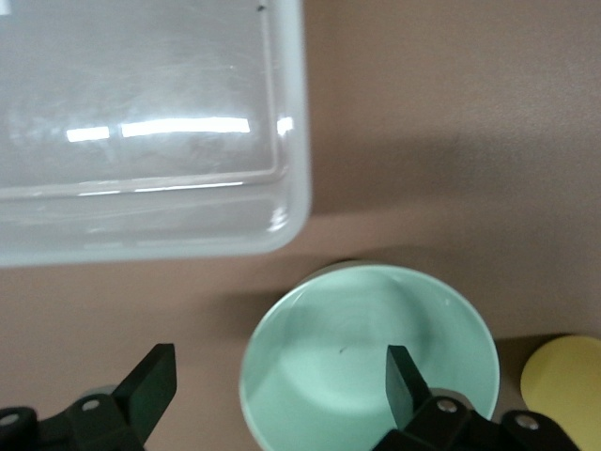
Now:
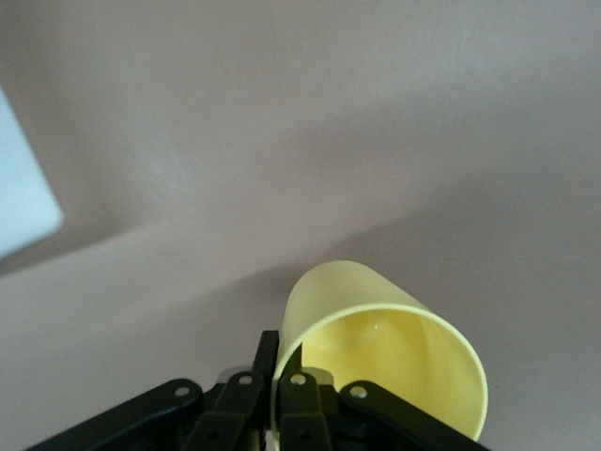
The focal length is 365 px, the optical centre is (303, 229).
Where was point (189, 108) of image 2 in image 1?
[492, 92]
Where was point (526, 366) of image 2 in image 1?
out of view
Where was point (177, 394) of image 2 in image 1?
on the gripper
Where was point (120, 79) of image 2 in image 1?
[426, 33]
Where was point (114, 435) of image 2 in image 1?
on the gripper
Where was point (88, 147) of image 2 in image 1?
[357, 105]
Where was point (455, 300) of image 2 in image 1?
out of view
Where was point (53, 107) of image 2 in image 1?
[335, 45]
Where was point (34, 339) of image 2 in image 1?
[206, 310]
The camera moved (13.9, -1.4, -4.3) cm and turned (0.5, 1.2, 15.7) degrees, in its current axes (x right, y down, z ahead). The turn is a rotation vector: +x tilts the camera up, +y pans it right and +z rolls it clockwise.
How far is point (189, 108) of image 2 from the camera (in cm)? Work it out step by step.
In image 1: (492, 92)
Lens distortion: small
With the camera's turn undone = (492, 92) rotated by (-0.5, -1.2, -15.7) degrees = (439, 53)
Shift in x = 439 - 189 = 250 px
Pixels from centre = 439 - 303 = 136 px
Depth = (focal length × move right - pixels from centre × move ahead) / shift = (365 × 13.9 - 136 × (-4.3)) / 250 = (5073.5 - (-584.8)) / 250 = 5658.3 / 250 = 22.6 cm
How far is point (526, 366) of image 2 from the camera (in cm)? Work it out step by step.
In image 1: out of view, so can't triangulate
Depth ≈ 27.6 cm
